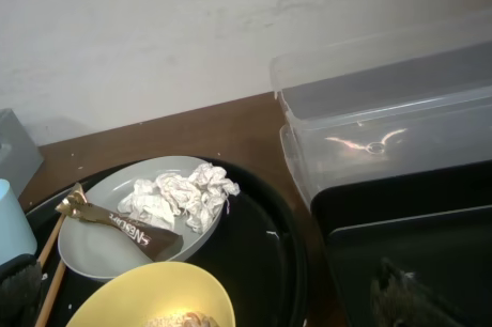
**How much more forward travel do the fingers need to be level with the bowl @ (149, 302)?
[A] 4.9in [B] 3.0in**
A

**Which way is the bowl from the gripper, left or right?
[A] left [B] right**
A

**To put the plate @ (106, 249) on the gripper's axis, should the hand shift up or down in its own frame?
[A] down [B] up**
A

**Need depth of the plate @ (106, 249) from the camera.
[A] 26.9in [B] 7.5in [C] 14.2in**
C

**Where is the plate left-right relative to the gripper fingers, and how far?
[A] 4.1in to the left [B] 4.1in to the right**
A

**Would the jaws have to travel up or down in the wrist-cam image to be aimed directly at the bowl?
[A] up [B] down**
B

